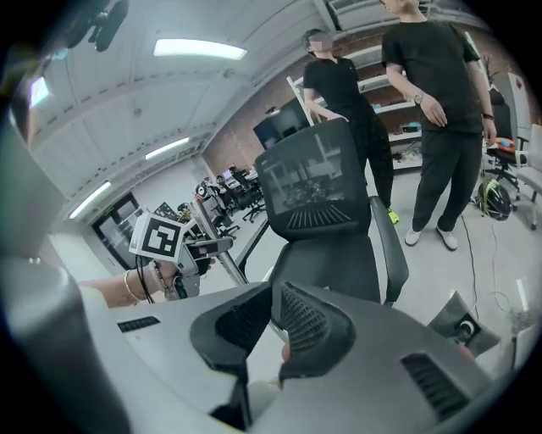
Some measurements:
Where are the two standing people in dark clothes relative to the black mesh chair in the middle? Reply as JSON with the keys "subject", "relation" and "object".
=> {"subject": "two standing people", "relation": "behind and to the right of", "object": "black mesh chair"}
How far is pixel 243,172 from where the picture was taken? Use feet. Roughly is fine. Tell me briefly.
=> The camera's distance to pixel 243,172 comes out to 14 feet.
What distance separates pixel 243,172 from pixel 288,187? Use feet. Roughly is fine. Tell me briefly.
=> The estimated distance from pixel 288,187 to pixel 243,172 is 13 feet.
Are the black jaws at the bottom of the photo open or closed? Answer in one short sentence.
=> The jaws are slightly open, with a narrow gap between them.
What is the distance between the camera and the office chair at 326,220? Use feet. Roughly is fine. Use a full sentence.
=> The camera sees the office chair at 326,220 at a depth of 2 feet.
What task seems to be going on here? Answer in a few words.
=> Handling an office chair with grippers
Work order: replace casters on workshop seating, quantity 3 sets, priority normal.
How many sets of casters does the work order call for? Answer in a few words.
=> 3 sets
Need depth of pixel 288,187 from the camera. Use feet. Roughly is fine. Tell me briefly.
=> From the lens, pixel 288,187 is about 2 feet away.
